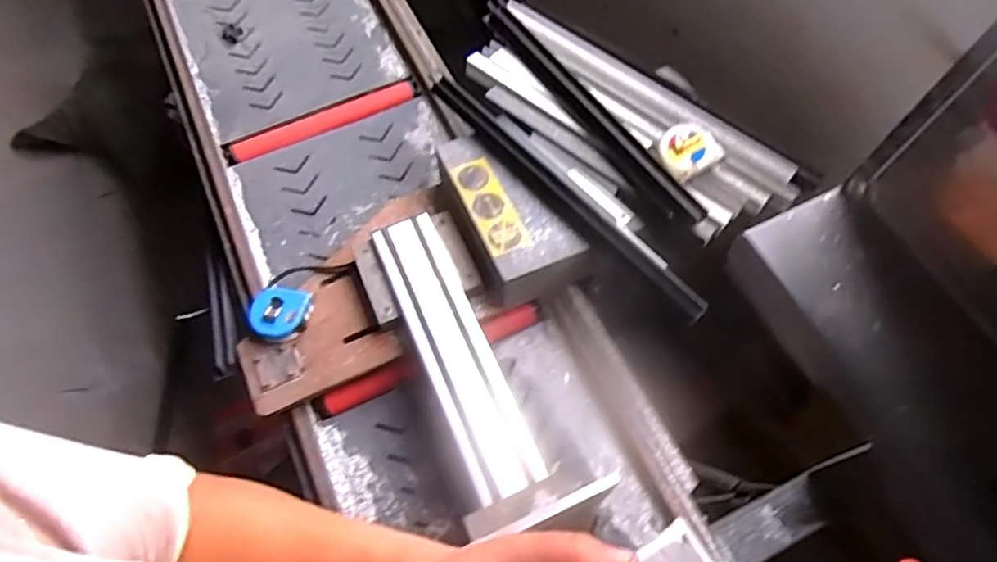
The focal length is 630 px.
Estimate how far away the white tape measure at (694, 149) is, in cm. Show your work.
Edges: (662, 164), (712, 134)
Actual size ≈ 7.2 cm
Size in the image = sqrt((712 - 662)^2 + (164 - 134)^2) = 58 px
Depth = focal length * actual size / size in the image = 630 * 7.2 / 58 = 78.2 cm
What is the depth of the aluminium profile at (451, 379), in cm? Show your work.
Edges: (397, 222), (516, 493)
Actual size ≈ 36.4 cm
Size in the image = sqrt((516 - 397)^2 + (493 - 222)^2) = 296 px
Depth = focal length * actual size / size in the image = 630 * 36.4 / 296 = 77.5 cm
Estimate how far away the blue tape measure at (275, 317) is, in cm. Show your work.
Edges: (246, 312), (309, 312)
Actual size ≈ 8.0 cm
Size in the image = 309 - 246 = 63 px
Depth = focal length * actual size / size in the image = 630 * 8.0 / 63 = 80.0 cm
